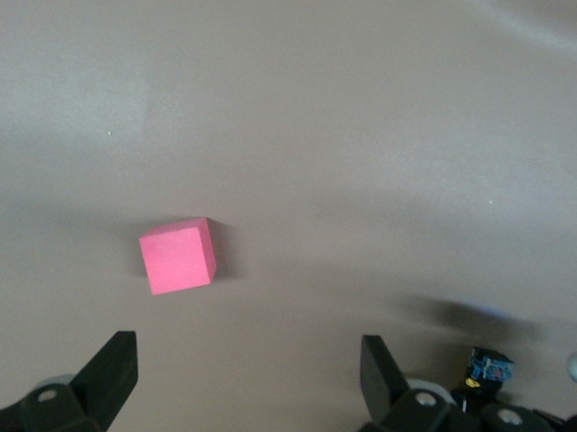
How far is the pink cube displaced sideways from the gripper fingers (centimetres)?
8.4 to the left
What's the along-axis gap between the gripper tips and the pink cube (centimetres)?
20.9
For alignment with the pink cube, how much vertical motion in the tool frame does the gripper need (centimetres)?
0.5 up
